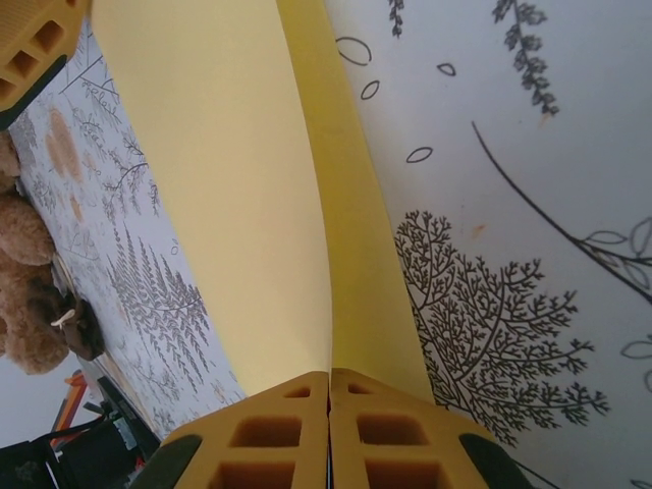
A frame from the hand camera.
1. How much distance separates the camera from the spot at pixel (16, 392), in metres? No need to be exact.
~0.62 m
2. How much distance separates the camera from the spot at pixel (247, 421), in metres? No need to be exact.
~0.07 m
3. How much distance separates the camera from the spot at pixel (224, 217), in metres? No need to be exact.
~0.13 m
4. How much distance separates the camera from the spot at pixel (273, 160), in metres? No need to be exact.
~0.10 m
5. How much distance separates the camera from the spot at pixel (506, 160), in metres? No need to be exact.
~0.06 m
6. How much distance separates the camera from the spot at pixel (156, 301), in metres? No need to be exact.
~0.22 m
